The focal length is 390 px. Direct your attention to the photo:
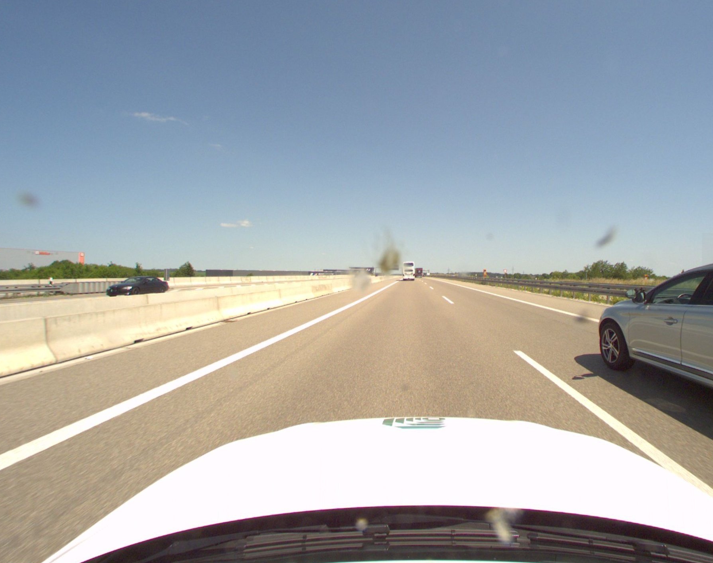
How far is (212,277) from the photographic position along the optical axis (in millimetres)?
64786

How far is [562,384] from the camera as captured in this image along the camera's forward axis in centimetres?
493

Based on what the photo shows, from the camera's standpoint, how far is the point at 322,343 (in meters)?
8.76

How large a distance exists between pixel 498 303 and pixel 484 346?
11.5m

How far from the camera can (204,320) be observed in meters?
12.5

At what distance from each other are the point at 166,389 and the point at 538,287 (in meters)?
26.6

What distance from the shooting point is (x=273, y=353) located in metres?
7.88

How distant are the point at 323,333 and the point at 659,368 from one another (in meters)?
7.50

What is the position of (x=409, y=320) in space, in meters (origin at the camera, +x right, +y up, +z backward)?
(1.78, -1.25, -12.33)

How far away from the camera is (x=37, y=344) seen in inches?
291

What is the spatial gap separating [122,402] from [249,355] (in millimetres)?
2777

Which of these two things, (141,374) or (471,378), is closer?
(471,378)

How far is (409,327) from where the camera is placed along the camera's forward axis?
35.9 feet

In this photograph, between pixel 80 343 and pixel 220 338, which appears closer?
pixel 80 343

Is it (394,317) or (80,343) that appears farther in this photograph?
(394,317)

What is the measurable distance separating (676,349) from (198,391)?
6029mm

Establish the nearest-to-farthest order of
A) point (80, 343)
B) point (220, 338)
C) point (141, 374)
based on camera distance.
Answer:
1. point (141, 374)
2. point (80, 343)
3. point (220, 338)

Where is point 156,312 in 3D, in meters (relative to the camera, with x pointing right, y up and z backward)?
(-4.91, -0.77, -10.53)

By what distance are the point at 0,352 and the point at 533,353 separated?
344 inches

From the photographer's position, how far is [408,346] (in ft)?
26.1

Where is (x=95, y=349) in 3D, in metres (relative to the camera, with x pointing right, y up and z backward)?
(-5.00, -1.30, -8.38)

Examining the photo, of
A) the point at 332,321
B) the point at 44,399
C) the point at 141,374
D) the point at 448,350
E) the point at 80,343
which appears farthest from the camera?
the point at 332,321

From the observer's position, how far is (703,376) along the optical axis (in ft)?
12.4
